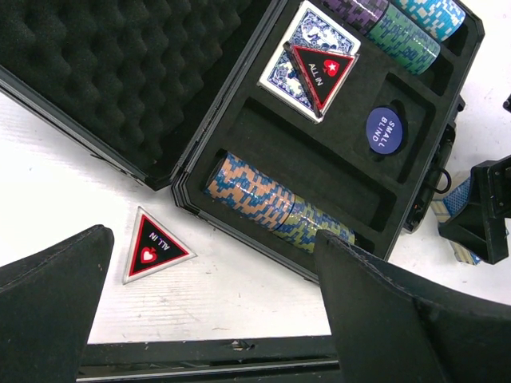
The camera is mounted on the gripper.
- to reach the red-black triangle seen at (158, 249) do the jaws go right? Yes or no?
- No.
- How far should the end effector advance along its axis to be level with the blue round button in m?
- 0.198 meters.
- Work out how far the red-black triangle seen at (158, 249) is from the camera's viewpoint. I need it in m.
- 0.315 meters.
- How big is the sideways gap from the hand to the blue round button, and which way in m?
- Right 0.166 meters.
